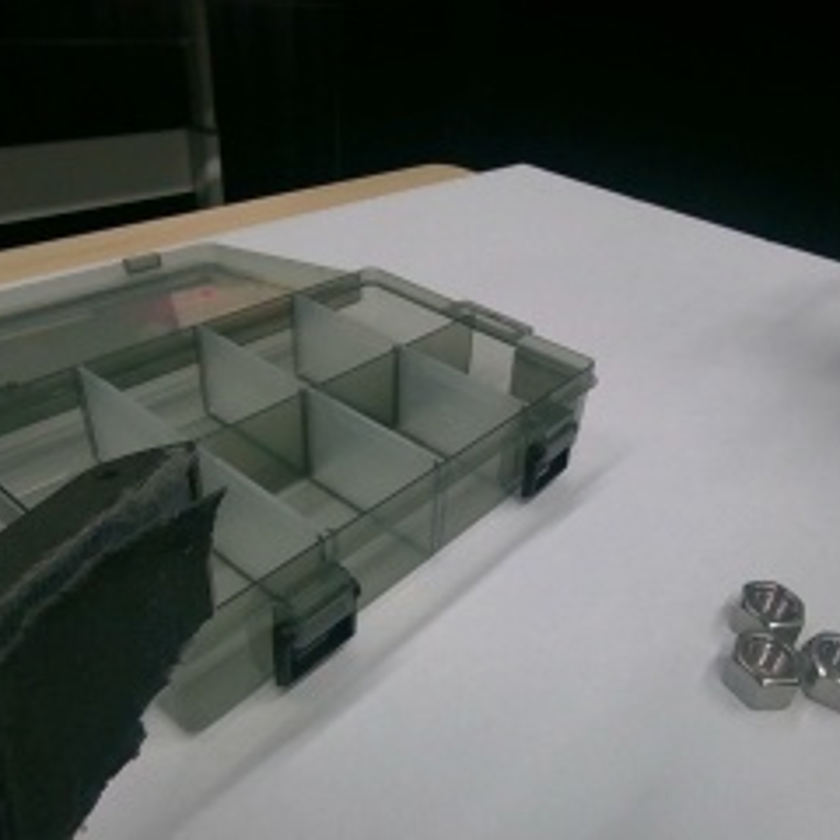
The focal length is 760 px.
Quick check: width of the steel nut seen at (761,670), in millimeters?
About 21mm
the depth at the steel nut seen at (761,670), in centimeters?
About 23.1cm
